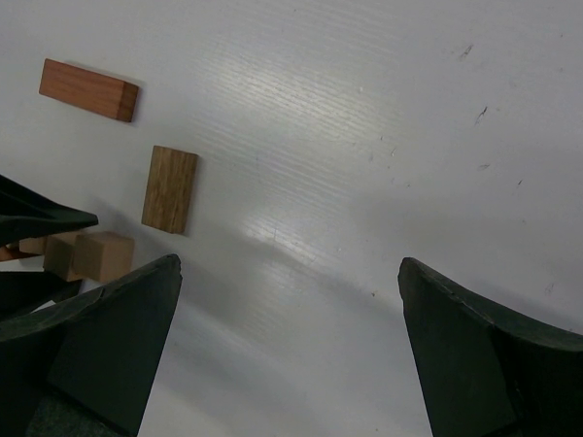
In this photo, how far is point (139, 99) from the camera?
296mm

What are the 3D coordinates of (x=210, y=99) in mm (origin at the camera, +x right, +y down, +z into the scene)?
(-58, -85, 272)

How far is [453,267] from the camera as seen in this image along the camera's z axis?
218 mm

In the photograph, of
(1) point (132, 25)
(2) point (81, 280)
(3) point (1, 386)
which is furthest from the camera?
(2) point (81, 280)

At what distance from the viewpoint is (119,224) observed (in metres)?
0.31

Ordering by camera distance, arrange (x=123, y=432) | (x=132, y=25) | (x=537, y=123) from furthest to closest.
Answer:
(x=132, y=25) → (x=537, y=123) → (x=123, y=432)

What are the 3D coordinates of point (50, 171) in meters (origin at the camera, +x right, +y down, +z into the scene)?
(-0.212, -0.041, 0.339)

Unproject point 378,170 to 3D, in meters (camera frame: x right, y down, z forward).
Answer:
(0.053, -0.029, 0.230)

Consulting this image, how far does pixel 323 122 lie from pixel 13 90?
29.8 centimetres

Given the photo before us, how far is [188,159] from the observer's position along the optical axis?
0.27m

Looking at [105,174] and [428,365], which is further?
[105,174]

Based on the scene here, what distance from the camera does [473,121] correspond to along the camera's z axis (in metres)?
0.21

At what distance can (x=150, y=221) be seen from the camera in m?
0.28

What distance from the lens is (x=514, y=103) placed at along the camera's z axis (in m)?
0.20

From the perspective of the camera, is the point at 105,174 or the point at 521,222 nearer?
the point at 521,222

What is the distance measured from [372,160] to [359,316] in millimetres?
98

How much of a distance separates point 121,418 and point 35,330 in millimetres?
42

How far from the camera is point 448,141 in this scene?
21.4 cm

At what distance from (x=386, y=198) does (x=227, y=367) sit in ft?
0.55

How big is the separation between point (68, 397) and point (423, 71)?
221mm

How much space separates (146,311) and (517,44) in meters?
0.22

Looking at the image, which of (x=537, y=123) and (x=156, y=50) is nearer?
(x=537, y=123)

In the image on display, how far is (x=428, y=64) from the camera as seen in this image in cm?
21.6
